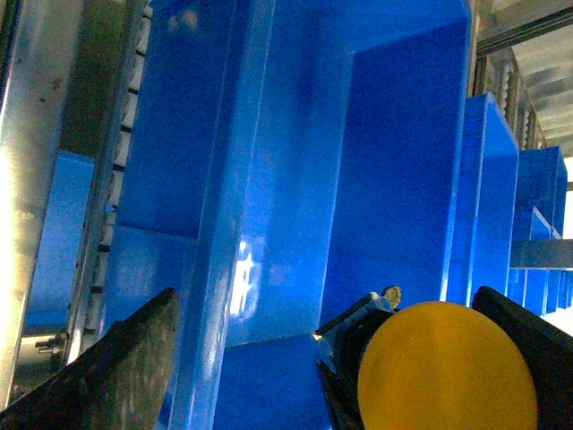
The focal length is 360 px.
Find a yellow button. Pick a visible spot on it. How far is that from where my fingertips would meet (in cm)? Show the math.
Where the fingertips would meet: pixel (317, 295), depth ≈ 10.2 cm
Yellow button: pixel (442, 369), depth ≈ 7.6 cm
Ahead = object depth − fingertip depth = 7.6 − 10.2 = -2.6 cm
Right of the fingertips ≈ 2.5 cm
Down from the fingertips ≈ 1.1 cm
Total distance = √(ahead² + right² + down²) = √((-2.6)² + 2.5² + 1.1²) = 3.8 cm
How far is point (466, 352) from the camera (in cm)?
7.7
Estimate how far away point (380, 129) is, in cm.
46.6
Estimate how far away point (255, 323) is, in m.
0.406
